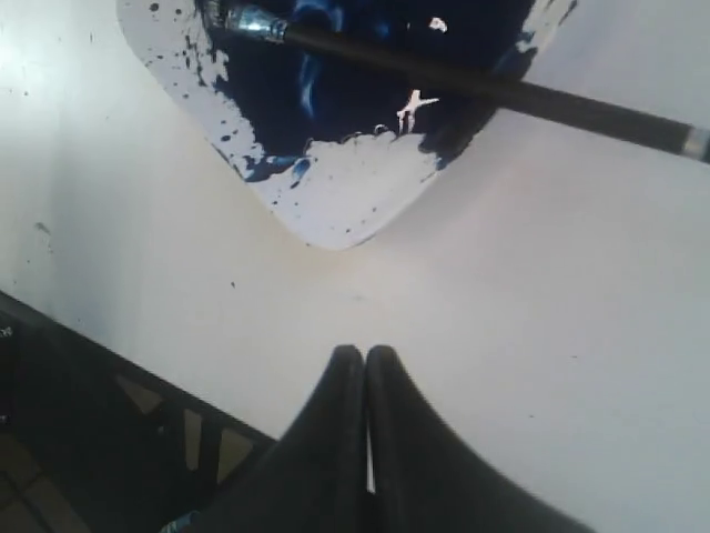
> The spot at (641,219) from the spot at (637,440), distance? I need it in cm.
Estimated: 8.4 centimeters.
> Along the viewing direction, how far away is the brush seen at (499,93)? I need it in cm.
I'd estimate 20.7 centimeters.
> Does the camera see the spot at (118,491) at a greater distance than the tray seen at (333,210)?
yes
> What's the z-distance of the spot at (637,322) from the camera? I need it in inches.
Maybe 8.2 inches.
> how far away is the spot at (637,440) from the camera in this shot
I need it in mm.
The spot at (637,440) sits about 209 millimeters away.
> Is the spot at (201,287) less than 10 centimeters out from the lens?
no
